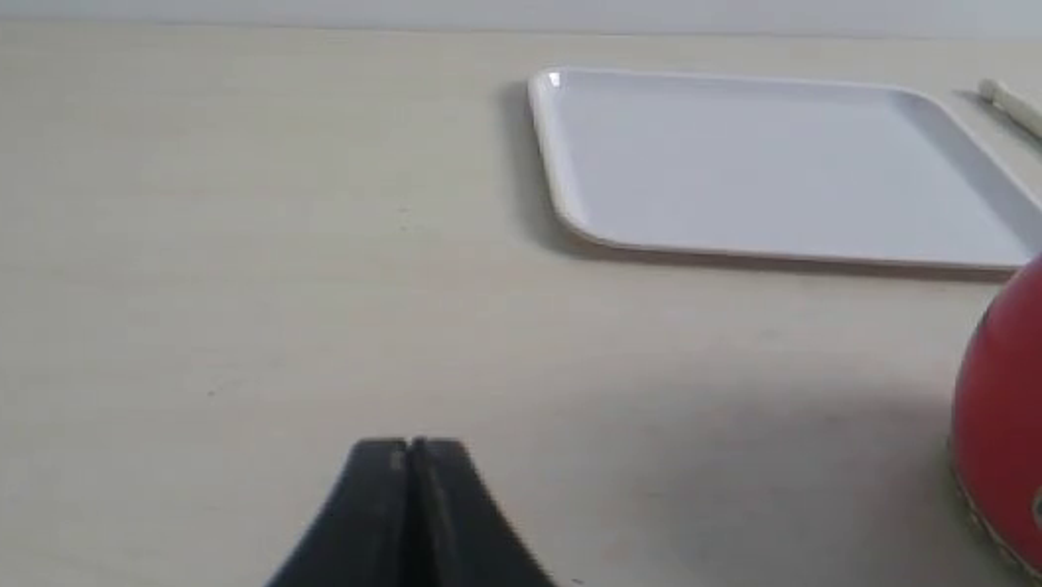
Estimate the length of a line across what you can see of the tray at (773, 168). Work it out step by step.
Real size ~ 26.7 cm
Opposite edges: (542, 155), (1020, 183)
Size in pixels = sqrt((1020 - 542)**2 + (183 - 155)**2) = 479 px
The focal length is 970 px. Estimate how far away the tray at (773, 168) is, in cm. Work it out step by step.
Depth = focal length * real size / size in pixels = 970 * 26.7 / 479 = 54.1 cm
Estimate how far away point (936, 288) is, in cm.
46.3
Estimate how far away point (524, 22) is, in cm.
68.3
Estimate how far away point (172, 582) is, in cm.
30.6
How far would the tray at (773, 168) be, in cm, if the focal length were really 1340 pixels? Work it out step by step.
Depth = focal length * real size / size in pixels = 1340 * 26.7 / 479 = 74.7 cm
